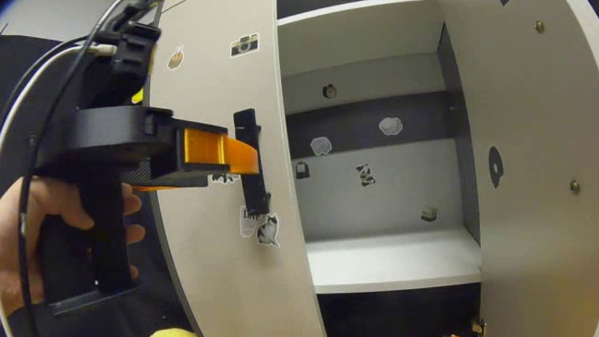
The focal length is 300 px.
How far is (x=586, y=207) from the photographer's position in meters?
0.085

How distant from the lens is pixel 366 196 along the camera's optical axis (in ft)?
2.105

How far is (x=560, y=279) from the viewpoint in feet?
0.346

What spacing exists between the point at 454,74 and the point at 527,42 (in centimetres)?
35.7

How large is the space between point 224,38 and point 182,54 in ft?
0.224

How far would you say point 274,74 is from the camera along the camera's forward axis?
0.381 metres

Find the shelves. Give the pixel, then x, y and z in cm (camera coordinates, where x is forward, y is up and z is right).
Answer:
(395,260), at (43.9, -17.0, 15.3)

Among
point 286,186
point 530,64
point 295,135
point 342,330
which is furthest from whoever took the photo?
point 295,135

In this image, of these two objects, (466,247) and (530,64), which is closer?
(530,64)

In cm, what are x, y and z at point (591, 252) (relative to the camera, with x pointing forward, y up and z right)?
(7.8, -3.8, 12.8)

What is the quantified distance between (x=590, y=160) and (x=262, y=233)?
0.368 meters

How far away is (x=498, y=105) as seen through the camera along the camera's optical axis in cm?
20.3

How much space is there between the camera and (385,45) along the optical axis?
0.557m

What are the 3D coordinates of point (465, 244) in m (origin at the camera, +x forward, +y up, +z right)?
(0.434, -0.144, 0.284)

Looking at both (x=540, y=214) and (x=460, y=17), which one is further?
(x=460, y=17)

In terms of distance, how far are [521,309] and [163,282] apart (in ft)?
3.136

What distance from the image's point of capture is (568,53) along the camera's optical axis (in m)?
0.083

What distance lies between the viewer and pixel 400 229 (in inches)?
24.11
